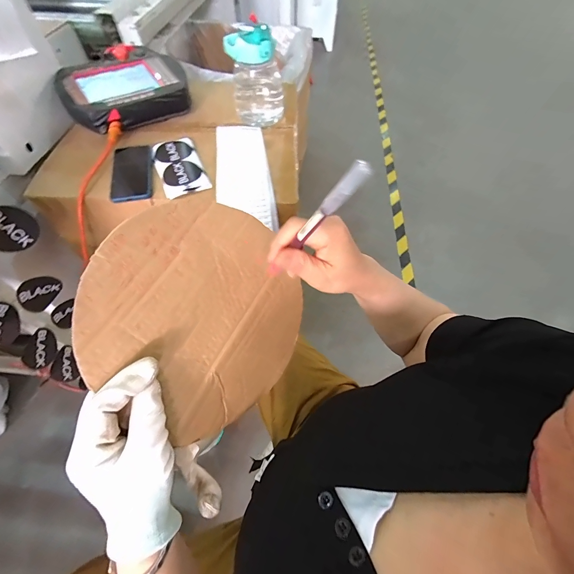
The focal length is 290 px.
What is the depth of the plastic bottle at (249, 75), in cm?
66.4
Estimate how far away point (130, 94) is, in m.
0.656
